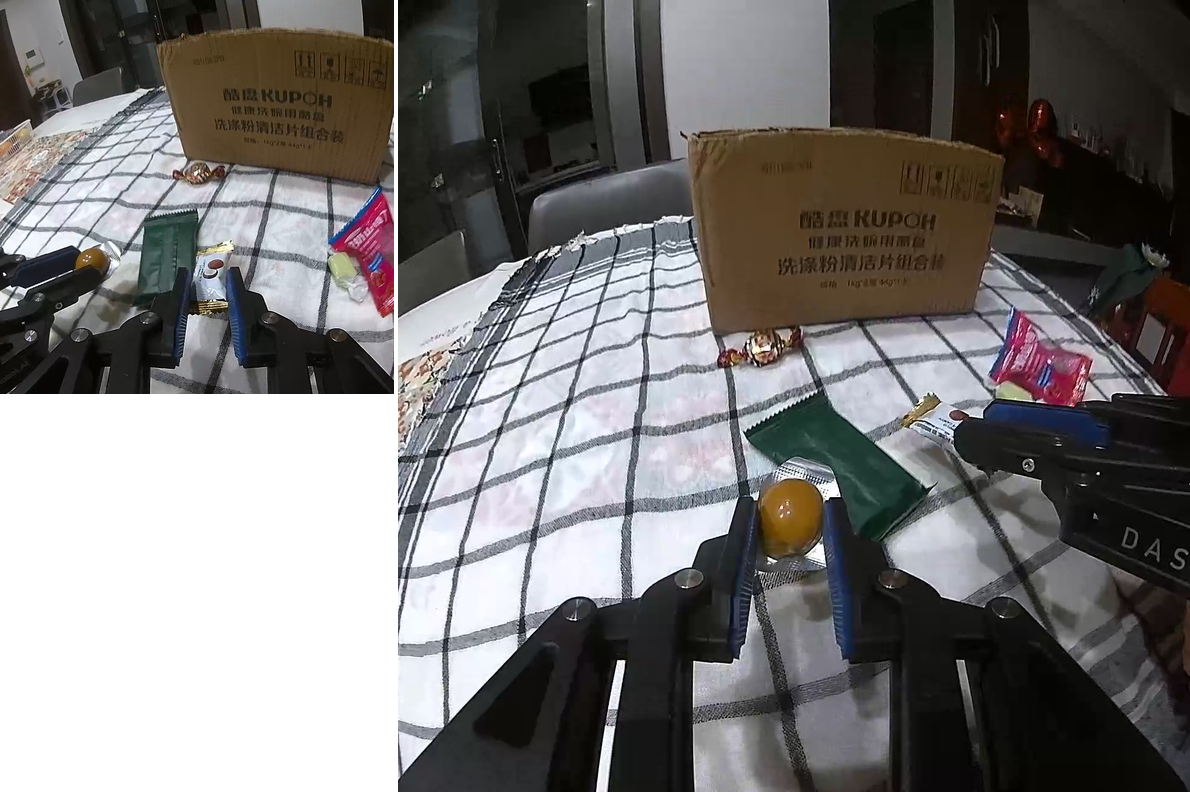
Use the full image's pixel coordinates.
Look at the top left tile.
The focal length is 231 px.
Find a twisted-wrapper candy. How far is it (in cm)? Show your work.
Position in the image: (199, 173)
Endpoints: (197, 161), (199, 184)
Apparent size = √((199 − 197)² + (184 − 161)²) = 23 px
True size ≈ 2.6 cm
Depth = focal length × true size ÷ apparent size = 231 × 2.6 ÷ 23 = 26.1 cm
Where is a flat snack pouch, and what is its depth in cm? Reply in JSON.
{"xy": [169, 254], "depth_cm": 18.0}
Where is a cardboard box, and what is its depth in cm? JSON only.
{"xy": [280, 112], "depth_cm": 19.3}
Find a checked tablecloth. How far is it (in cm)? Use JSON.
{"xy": [298, 216], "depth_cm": 19.6}
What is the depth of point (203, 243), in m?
0.20
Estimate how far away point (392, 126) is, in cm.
28.9
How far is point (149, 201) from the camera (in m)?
0.25
